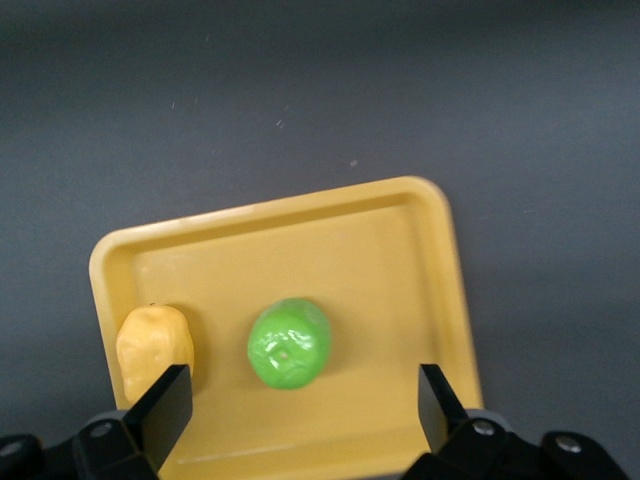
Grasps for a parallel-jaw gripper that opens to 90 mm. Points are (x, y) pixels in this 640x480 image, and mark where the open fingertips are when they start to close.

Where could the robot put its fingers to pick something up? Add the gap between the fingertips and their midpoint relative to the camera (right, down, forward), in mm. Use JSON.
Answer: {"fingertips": [[240, 325], [339, 361]], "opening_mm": 89, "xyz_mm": [-27, 87, 328]}

